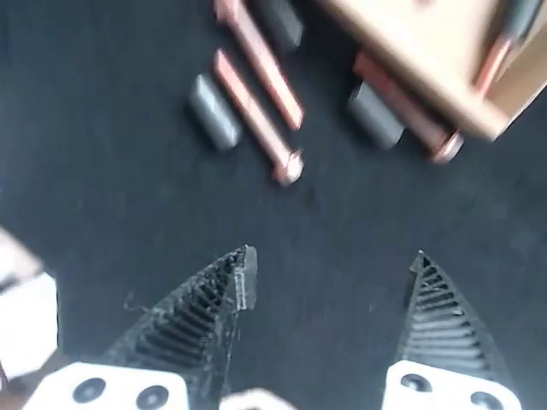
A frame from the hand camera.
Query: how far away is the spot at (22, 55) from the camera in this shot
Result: 8.9 inches from the camera.
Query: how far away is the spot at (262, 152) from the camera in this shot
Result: 9.5 inches from the camera.
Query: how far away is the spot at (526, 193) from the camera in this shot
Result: 9.6 inches from the camera.
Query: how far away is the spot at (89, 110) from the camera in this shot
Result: 9.2 inches from the camera.
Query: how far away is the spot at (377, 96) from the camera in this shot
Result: 8.8 inches from the camera.
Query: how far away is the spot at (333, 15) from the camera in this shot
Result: 8.5 inches from the camera.
